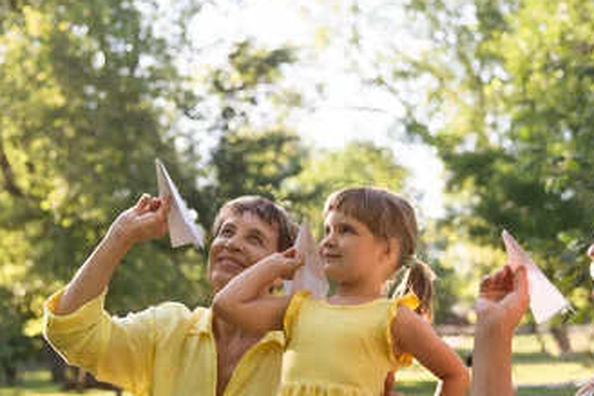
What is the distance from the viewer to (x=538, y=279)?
3.32 m

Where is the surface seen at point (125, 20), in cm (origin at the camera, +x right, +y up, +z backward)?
(-350, 364, -2736)

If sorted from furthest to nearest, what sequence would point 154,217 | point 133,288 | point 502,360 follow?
point 133,288
point 154,217
point 502,360

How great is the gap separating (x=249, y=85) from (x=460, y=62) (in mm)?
8075

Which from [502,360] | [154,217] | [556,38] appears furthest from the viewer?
[556,38]

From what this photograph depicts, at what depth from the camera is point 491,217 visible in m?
22.8

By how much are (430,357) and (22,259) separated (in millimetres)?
25867

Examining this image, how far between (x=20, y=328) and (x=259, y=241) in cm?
2962

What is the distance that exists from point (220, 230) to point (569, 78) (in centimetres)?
1543

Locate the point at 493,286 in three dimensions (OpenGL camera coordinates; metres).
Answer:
(0.50, -0.23, -3.33)

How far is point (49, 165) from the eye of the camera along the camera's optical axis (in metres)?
27.9

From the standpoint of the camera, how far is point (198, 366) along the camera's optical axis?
403cm

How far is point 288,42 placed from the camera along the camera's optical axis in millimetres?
31375

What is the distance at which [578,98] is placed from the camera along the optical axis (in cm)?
1204

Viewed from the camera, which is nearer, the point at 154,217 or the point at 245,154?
the point at 154,217

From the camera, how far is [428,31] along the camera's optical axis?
118 feet

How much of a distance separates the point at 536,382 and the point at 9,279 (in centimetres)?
1330

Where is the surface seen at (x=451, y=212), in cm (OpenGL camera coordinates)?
(312, -29, -2654)

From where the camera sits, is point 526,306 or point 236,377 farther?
point 236,377

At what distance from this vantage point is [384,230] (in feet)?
12.6

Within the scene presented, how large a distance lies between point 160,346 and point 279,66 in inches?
1045

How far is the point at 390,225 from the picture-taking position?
3.83m

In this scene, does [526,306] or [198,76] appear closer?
[526,306]
